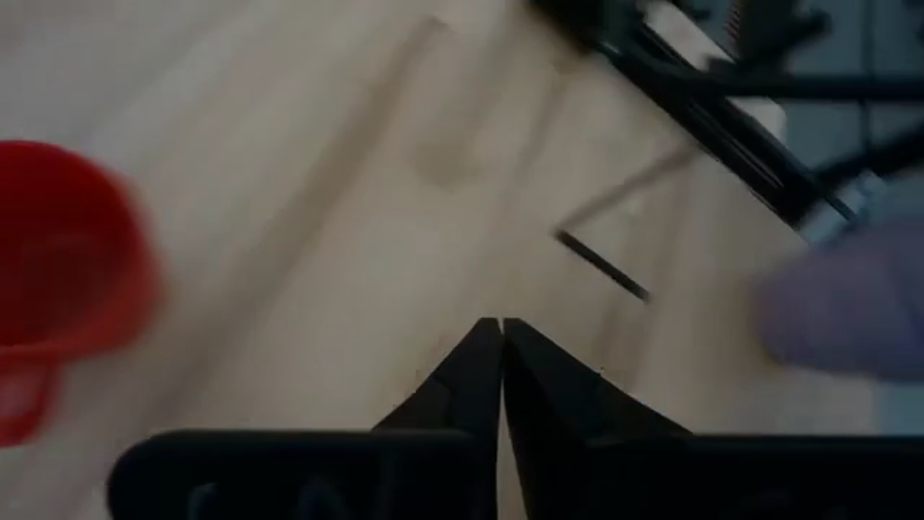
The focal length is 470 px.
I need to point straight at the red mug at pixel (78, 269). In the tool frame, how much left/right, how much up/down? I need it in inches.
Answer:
8.8 inches to the left / 1.3 inches down
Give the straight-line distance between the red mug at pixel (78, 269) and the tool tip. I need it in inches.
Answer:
Roughly 10.5 inches
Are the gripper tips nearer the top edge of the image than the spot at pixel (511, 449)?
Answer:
Yes
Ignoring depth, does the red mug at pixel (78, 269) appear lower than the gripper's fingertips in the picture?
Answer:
No
